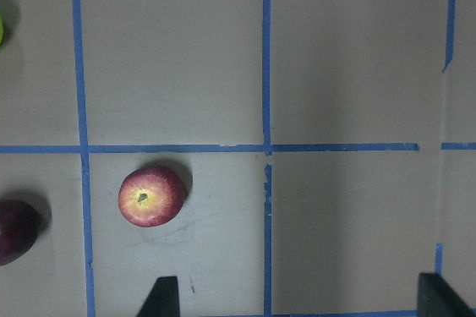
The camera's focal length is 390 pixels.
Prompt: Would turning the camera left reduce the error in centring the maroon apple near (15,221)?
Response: yes

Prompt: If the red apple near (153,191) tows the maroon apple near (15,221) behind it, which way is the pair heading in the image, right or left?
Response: right

